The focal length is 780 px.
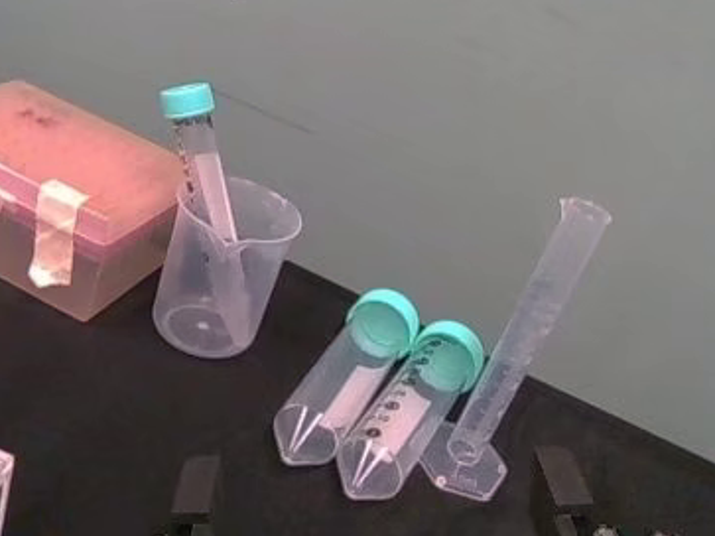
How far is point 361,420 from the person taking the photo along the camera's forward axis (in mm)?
331

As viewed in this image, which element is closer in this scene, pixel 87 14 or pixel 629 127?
pixel 629 127

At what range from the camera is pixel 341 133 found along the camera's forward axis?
70.7 cm

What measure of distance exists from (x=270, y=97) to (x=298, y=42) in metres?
0.060

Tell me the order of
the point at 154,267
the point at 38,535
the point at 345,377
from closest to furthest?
the point at 38,535 → the point at 345,377 → the point at 154,267

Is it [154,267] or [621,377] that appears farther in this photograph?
[621,377]

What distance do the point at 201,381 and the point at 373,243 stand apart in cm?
41.8

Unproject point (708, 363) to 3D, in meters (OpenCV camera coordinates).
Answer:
(0.305, 0.082, 0.691)

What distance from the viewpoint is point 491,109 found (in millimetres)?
656

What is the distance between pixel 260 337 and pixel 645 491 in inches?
7.70

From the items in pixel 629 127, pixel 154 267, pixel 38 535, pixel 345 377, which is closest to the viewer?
pixel 38 535

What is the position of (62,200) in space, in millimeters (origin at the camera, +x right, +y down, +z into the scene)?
(-125, -29, 322)

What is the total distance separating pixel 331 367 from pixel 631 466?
162 mm

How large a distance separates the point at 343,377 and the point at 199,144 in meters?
0.118

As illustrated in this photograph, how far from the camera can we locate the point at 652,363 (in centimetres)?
70.7

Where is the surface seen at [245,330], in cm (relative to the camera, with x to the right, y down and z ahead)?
(-5.2, 2.8, 35.9)

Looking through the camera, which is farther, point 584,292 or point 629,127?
point 584,292

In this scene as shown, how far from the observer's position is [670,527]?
0.363 m

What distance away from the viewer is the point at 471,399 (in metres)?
0.331

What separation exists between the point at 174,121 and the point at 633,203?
44.8cm

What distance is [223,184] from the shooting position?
34.1 cm

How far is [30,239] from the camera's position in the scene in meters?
0.333

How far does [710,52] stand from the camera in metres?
0.588
